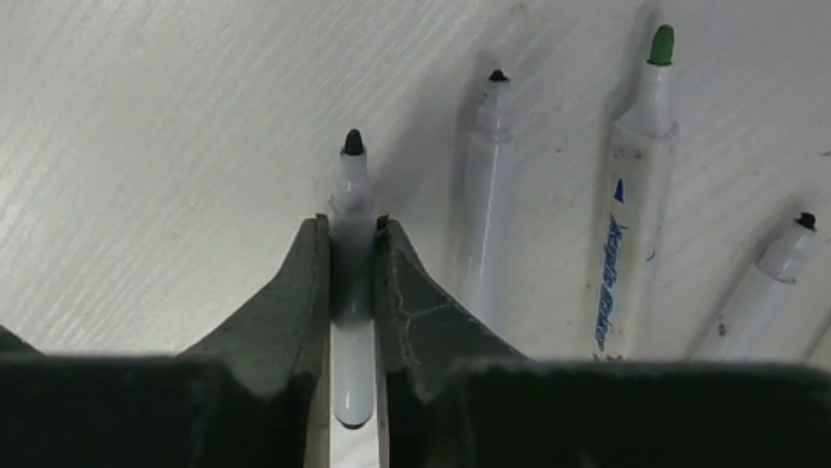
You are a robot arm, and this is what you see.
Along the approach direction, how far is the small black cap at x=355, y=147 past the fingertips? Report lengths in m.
0.007
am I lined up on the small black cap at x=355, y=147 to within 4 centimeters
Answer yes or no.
yes
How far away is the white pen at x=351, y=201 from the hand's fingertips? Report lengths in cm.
1.3
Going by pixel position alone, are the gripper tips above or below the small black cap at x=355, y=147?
below
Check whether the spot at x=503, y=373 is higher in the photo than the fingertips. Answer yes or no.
no
